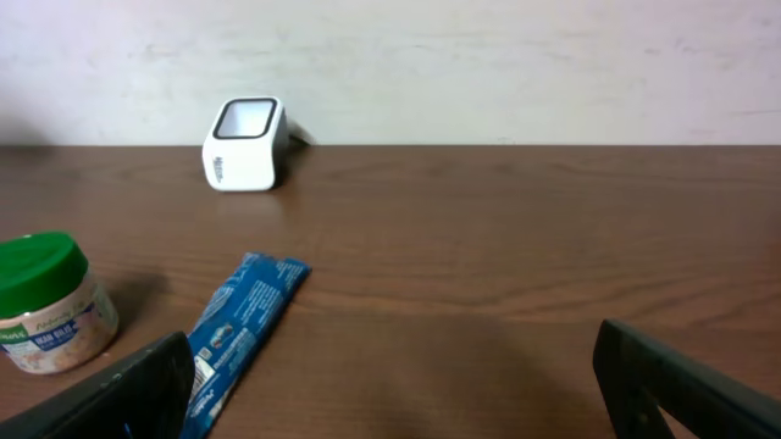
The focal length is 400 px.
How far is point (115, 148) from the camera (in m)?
0.636
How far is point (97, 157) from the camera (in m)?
0.606
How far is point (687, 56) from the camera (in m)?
0.490
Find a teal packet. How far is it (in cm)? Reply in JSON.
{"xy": [242, 312], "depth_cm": 28.1}
